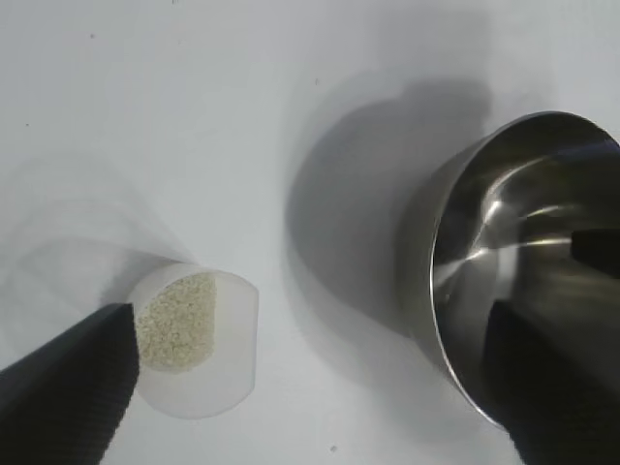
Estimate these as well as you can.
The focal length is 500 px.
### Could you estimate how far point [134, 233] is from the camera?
~30.5cm.

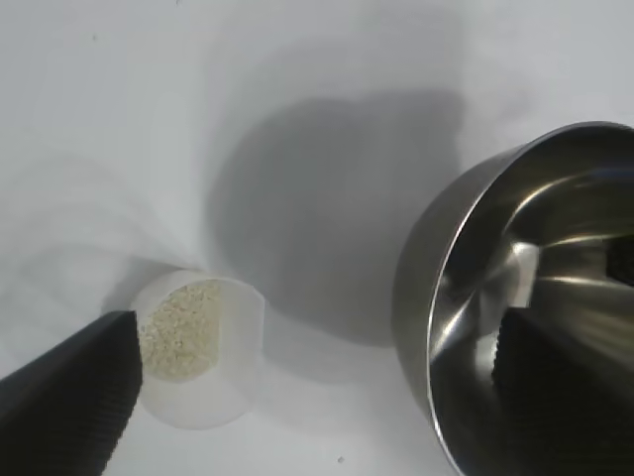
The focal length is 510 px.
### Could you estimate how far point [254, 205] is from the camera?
~33.3cm.

